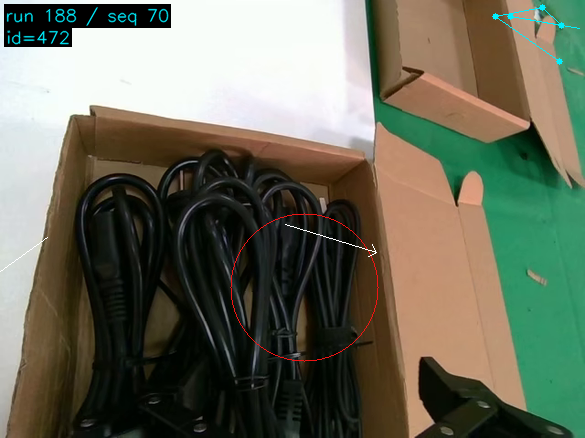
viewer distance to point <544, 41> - 570 millimetres
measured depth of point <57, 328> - 169 millimetres
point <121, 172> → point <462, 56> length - 452 millimetres
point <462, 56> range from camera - 469 millimetres
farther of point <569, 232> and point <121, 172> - point <569, 232>
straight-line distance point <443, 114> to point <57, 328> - 397 millimetres
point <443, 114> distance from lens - 395 millimetres
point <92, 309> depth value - 183 millimetres
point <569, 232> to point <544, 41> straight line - 314 millimetres
